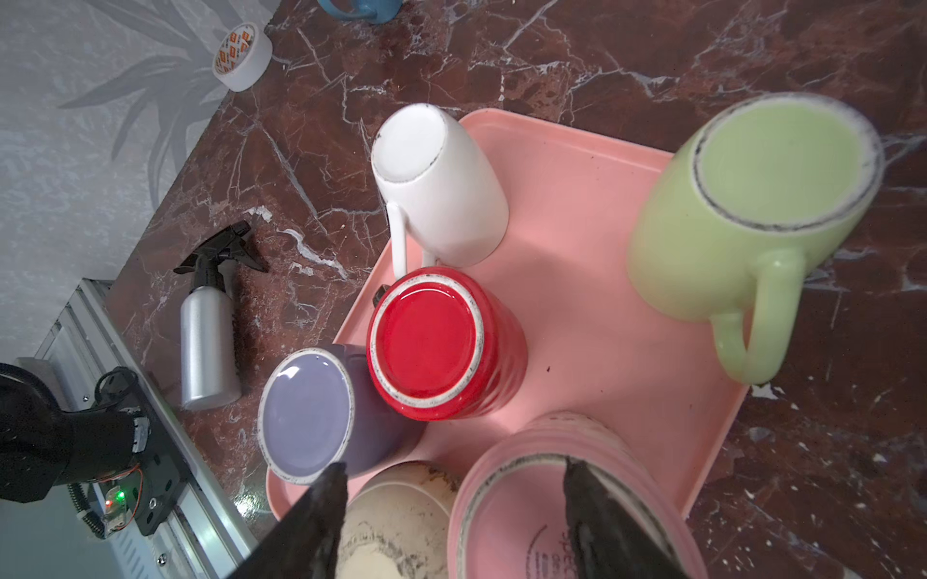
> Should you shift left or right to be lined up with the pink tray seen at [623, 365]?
Right.
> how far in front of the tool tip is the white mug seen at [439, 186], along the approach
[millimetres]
I'd say 141 mm.
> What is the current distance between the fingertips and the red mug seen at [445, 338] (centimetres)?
Something like 9.0 cm.
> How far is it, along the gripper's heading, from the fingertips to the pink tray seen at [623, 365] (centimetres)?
Looks like 11.2 cm.
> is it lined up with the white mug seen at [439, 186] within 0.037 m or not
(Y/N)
N
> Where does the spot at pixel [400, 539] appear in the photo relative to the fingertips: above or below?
In the photo, the spot at pixel [400, 539] is below the fingertips.
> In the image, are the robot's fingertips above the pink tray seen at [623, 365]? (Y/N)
N.
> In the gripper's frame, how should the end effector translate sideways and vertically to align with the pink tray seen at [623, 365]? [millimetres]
It's 118 mm right and 52 mm down.
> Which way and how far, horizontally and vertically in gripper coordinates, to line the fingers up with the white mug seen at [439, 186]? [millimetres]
Move 5 mm left and 52 mm up.
